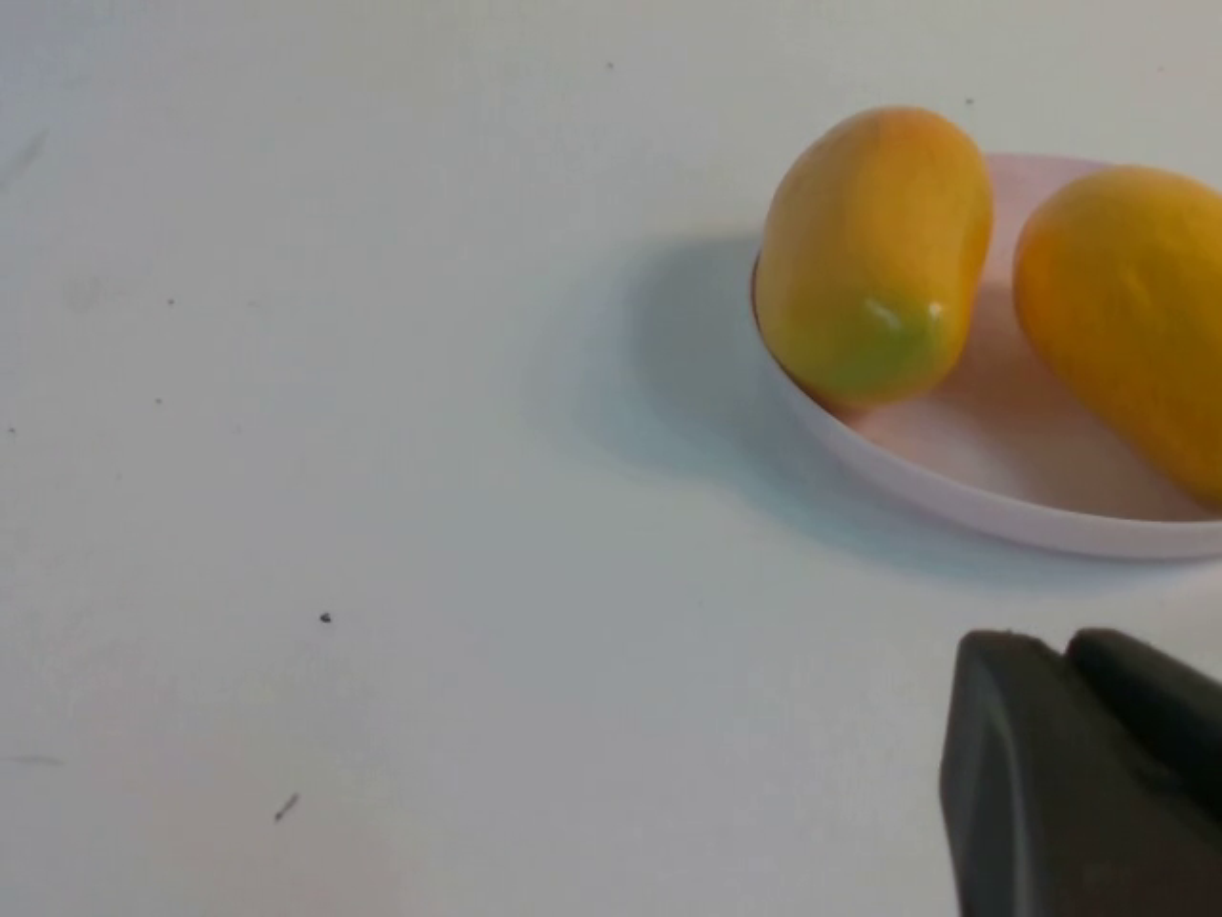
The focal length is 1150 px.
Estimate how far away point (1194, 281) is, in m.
0.276
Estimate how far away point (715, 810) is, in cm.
24.1
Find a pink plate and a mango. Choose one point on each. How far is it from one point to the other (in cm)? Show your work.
Pink plate: pixel (999, 453), depth ~ 31.8 cm
Mango: pixel (881, 214), depth ~ 29.2 cm
Offset across the image ~ 7.1 cm
Depth offset = 31.8 - 29.2 = 2.6 cm
Total distance = sqrt(offset across the image**2 + depth offset**2) = sqrt(7.1**2 + 2.6**2) = 7.6 cm
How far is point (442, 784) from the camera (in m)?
0.248
